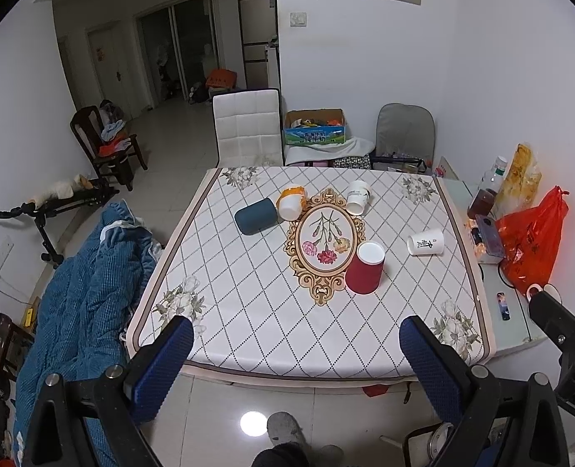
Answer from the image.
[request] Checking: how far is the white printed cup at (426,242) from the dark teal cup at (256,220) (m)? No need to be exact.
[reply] 0.43
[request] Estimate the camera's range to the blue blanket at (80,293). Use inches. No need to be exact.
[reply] 34
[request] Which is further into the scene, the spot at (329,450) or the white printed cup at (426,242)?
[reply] spot at (329,450)
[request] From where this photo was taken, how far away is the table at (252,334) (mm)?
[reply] 482
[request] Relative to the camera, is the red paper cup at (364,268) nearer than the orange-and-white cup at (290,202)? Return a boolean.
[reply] True
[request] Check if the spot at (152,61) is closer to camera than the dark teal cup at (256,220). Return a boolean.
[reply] False
